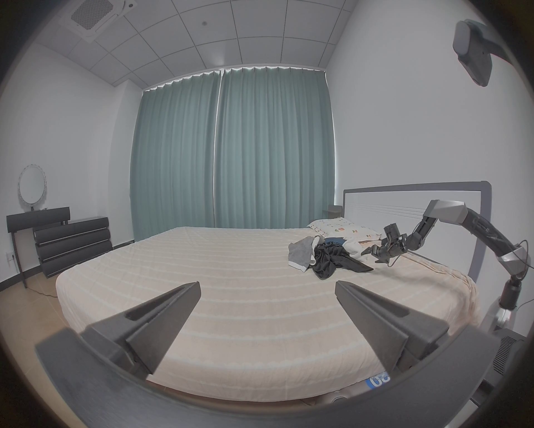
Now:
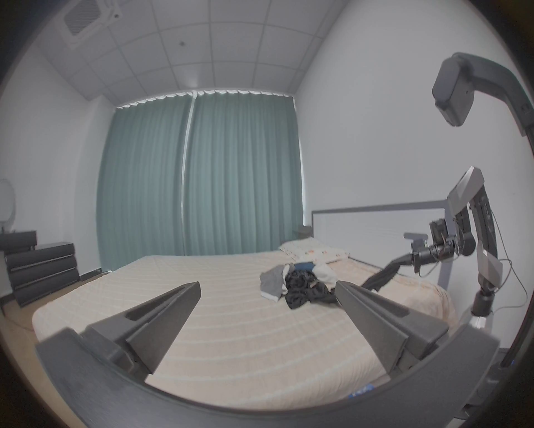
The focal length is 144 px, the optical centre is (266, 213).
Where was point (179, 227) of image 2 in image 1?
[210, 201]
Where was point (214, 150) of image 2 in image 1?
[244, 125]
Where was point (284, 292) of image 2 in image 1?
[313, 263]
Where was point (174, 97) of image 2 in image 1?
[201, 76]
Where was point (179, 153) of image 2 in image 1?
[210, 130]
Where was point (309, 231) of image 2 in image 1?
[340, 211]
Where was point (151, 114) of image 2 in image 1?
[180, 95]
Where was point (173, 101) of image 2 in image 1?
[200, 80]
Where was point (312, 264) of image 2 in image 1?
[342, 239]
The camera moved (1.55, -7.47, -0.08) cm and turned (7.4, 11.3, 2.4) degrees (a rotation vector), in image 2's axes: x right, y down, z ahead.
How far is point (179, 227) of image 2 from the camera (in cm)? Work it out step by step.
In image 1: (210, 201)
Lens distortion: too large to triangulate
Estimated depth ≈ 175.5 cm
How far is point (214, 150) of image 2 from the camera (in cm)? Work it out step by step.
In image 1: (244, 125)
Lens distortion: too large to triangulate
Estimated depth ≈ 187.1 cm
